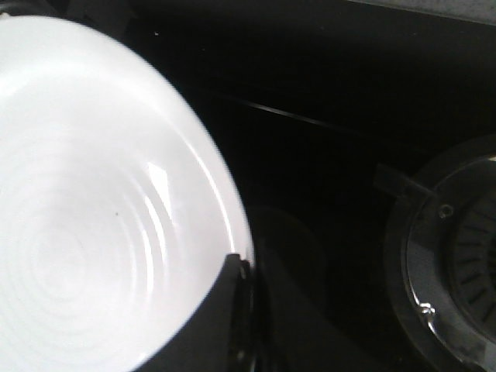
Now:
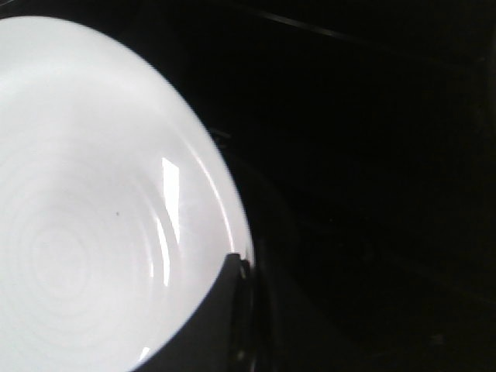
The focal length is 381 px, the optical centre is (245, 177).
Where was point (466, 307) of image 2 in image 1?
out of view
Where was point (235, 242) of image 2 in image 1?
moved
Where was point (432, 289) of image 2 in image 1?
out of view
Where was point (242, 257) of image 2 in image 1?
on the gripper
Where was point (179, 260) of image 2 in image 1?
moved
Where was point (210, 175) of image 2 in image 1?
moved
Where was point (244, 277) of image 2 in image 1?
on the gripper
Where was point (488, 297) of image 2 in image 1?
out of view
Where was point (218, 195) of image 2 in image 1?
moved
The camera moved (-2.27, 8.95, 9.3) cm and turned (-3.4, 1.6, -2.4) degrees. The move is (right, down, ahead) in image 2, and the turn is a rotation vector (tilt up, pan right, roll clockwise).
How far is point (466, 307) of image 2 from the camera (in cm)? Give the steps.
Match in image 1: out of view, so can't triangulate
Depth by eye: about 16.5 cm
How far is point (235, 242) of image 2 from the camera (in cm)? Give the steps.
Match in image 1: it moved, so can't triangulate
Depth by eye: about 11.9 cm
